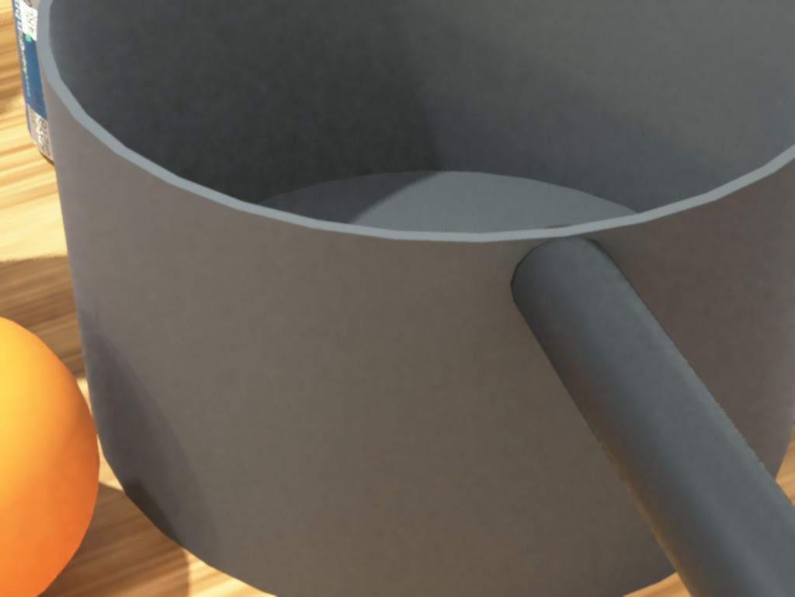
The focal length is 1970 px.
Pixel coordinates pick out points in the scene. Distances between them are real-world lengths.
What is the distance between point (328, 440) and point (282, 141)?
0.18 meters

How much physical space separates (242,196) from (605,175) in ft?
0.36

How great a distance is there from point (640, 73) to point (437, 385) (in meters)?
0.19

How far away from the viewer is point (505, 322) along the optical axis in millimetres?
413

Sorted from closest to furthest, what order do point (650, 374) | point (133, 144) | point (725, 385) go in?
1. point (650, 374)
2. point (725, 385)
3. point (133, 144)

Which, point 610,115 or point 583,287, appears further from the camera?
point 610,115

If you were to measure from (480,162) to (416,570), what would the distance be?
191 mm

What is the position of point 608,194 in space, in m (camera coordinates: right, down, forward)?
(0.065, -0.032, 0.607)

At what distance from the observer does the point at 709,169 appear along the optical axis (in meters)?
0.57

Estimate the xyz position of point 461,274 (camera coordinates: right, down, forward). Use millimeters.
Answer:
(13, -5, 405)

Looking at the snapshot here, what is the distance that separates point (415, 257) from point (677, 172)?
0.657 ft

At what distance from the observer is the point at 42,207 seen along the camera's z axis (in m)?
0.61

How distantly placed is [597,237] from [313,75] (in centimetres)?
20.6

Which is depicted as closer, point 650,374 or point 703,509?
point 703,509

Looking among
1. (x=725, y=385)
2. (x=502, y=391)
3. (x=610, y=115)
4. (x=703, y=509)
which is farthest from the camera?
(x=610, y=115)

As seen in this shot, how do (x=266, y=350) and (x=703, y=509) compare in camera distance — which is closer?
(x=703, y=509)

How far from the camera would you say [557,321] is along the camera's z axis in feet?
1.25

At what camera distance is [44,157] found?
63.3 centimetres

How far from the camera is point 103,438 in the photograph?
512mm

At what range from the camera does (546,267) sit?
1.291 feet

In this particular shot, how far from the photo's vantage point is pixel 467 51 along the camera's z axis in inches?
23.45

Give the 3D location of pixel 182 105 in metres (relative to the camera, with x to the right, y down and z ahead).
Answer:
(-0.062, -0.055, 0.566)

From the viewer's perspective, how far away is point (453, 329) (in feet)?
1.36
